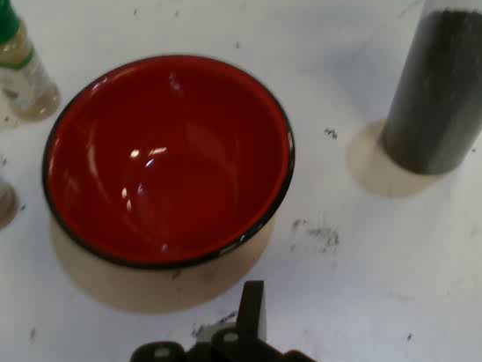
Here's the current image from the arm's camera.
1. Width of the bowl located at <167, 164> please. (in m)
0.154 m
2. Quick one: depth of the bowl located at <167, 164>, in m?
0.395 m
